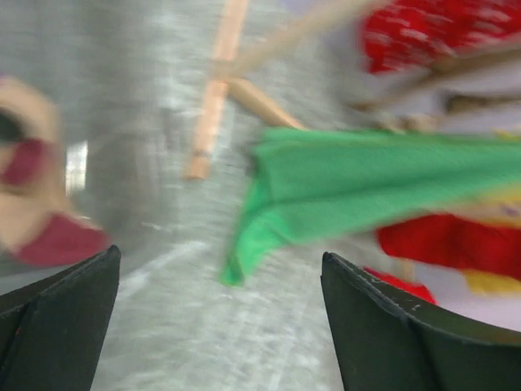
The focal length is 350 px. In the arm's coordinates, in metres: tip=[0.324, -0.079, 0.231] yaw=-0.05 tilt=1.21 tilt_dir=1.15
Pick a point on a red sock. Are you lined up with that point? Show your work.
Red sock: at (444, 240)
Where the gripper would land if it went straight down: (56, 266)
Error right in the image ~ 0.428 m
Error up in the image ~ 0.048 m
Image right, in the arm's axes = (cos(yaw), sin(yaw)) = (cos(-0.05), sin(-0.05)) = (0.999, -0.050)
Image up, in the arm's axes = (-sin(yaw), cos(yaw)) = (0.050, 0.999)
Move = error right * image right + error up * image up = 0.428 * (0.999, -0.050) + 0.048 * (0.050, 0.999) = (0.430, 0.027) m
New position = tip + move = (0.324, -0.079) + (0.430, 0.027) = (0.754, -0.052) m
Distance to move = sqrt(0.430**2 + 0.027**2) = 0.431 m
Lined up (within 0.02 m)? 0.431 >= 0.02, so no
